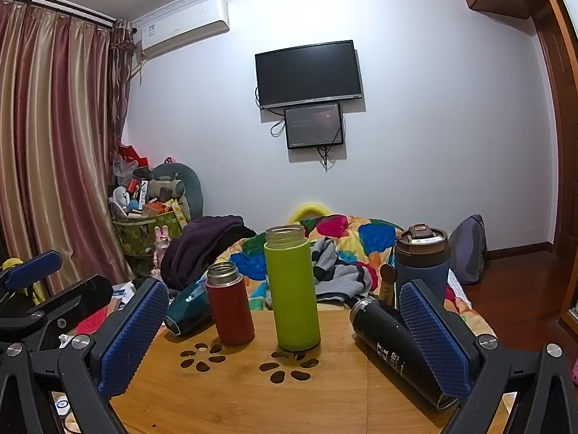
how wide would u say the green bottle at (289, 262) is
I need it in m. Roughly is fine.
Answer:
~0.06 meters
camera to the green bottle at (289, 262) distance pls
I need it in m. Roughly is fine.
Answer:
~0.35 meters
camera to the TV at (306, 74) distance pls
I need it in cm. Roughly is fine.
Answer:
~181 centimeters
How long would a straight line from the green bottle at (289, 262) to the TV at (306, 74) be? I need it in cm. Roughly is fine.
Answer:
~178 centimeters
